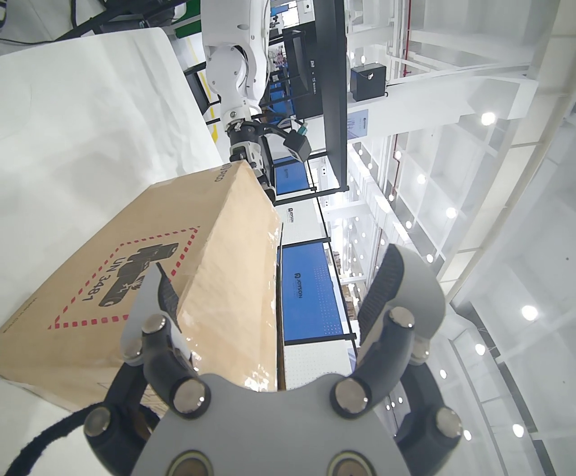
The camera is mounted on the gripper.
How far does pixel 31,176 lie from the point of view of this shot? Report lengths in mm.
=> 199 millimeters
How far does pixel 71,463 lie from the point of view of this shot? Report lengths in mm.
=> 183 millimeters
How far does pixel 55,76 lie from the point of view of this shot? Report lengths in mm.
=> 224 millimeters
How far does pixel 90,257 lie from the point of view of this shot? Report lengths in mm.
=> 220 millimeters
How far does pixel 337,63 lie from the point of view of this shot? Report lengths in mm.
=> 647 millimeters
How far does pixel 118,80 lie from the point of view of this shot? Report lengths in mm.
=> 321 millimeters
